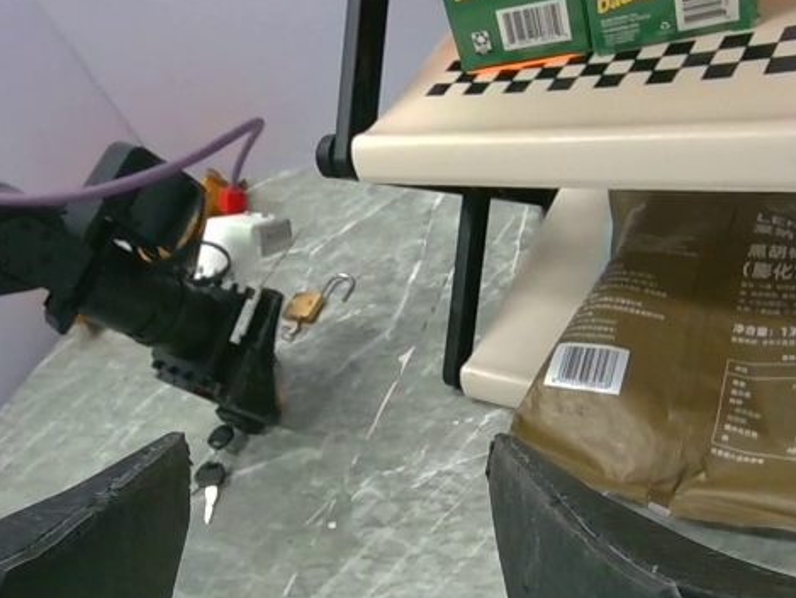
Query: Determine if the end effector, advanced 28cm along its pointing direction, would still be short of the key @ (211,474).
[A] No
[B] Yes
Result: A
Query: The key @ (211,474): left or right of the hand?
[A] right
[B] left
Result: B
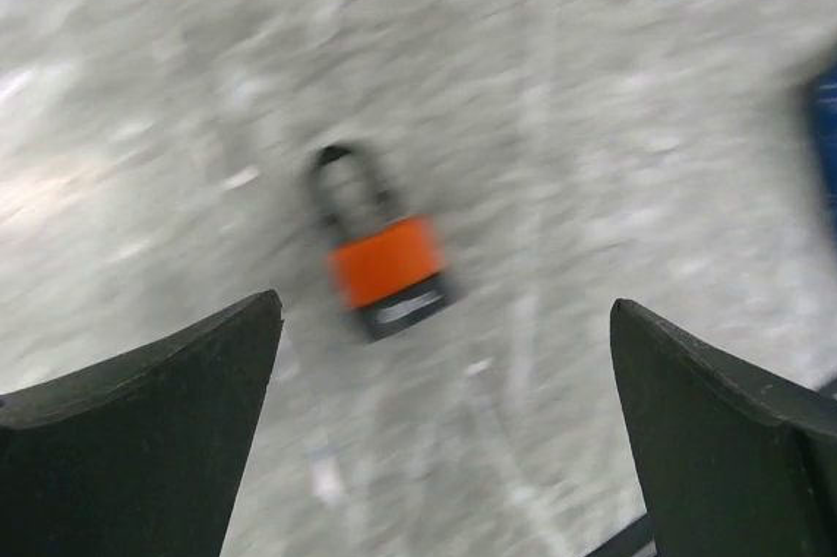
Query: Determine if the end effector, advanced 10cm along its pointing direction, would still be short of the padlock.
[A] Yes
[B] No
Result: B
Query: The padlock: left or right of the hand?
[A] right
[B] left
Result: B
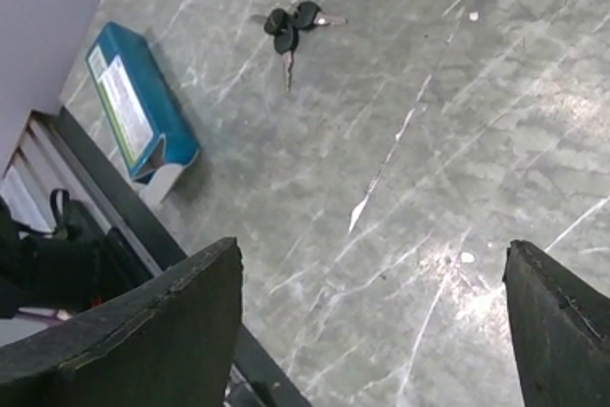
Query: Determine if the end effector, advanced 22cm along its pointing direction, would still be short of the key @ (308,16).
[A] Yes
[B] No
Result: A
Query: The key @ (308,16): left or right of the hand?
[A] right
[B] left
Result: B
